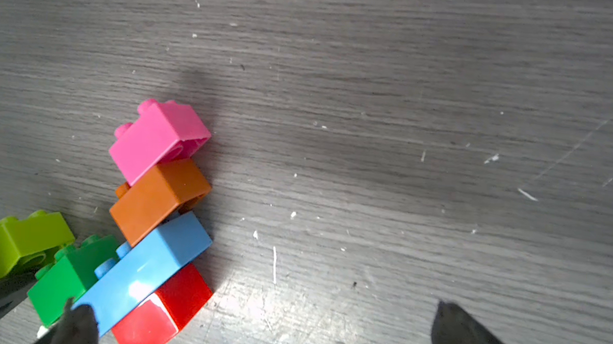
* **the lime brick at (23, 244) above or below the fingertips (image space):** above
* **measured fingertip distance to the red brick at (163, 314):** 2.9 inches
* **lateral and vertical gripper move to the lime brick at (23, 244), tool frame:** left: 4.9 inches and down: 1.5 inches
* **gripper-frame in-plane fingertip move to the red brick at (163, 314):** left: 1.9 inches and down: 1.8 inches
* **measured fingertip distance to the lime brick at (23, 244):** 5.7 inches
